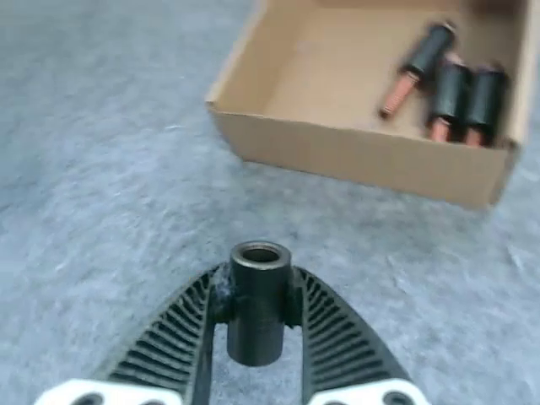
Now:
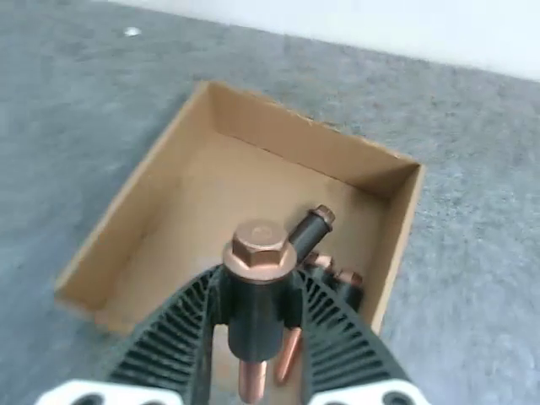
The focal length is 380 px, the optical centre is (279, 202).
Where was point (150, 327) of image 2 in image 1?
on the gripper
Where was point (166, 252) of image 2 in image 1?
[294, 103]
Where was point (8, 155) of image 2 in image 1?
[155, 73]
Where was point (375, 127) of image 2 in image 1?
out of view
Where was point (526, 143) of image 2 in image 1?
out of view
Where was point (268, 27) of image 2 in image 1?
out of view
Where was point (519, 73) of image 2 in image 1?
out of view
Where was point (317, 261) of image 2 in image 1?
[447, 59]
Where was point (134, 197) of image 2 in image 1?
[258, 40]
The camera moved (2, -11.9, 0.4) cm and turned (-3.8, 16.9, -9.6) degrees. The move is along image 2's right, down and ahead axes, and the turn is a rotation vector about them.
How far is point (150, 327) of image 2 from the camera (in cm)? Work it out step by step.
Same point in image 1: it moves with the camera, so can't triangulate
Depth ≈ 9.2 cm
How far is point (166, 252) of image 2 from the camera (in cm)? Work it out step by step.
Same point in image 1: (294, 103)
Lens distortion: small
Corrected for the turn = (294, 103) rotated by (3.8, -16.9, 9.6) degrees = (199, 67)
Parallax in y = 67 − 252 = -185 px
Pixels from centre = 67 − 202 = -135 px
Depth = (focal length × move down − pixels from centre × move ahead) ÷ parallax = (380 × (-11.9) − (-135) × 0.4) ÷ (-185) = (-4522 − (-54)) ÷ (-185) = -4468 ÷ (-185) = 24.2 cm
